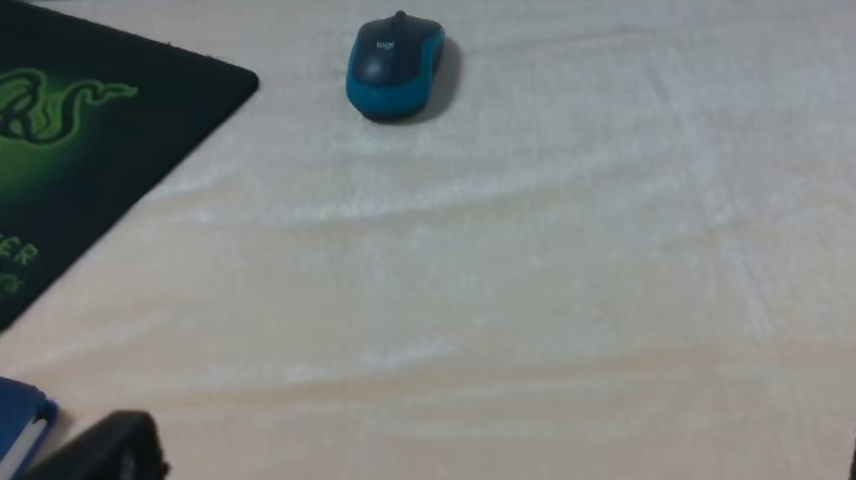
depth at the mouse at pixel (x=392, y=64) (millimeters): 546
the mouse at pixel (x=392, y=64) est. width (millimeters): 53
